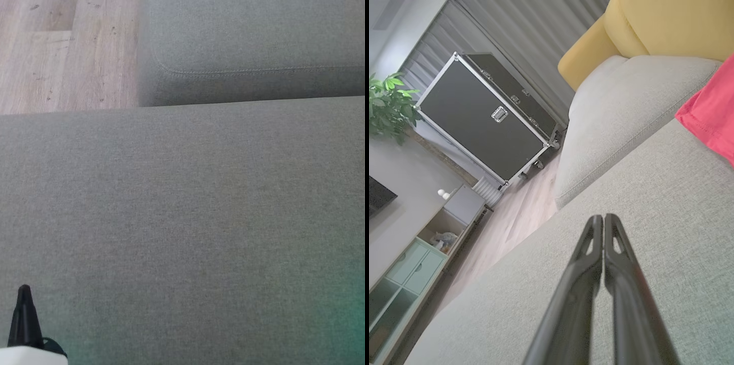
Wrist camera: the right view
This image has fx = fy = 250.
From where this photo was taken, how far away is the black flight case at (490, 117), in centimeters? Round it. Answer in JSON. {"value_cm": 271}
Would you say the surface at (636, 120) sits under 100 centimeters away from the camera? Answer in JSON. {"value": true}
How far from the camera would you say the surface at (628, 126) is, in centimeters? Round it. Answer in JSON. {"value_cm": 60}
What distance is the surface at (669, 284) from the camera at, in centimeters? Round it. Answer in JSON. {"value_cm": 17}
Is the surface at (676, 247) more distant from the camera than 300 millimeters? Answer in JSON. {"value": false}
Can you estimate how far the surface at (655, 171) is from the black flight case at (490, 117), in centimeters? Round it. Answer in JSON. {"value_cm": 260}
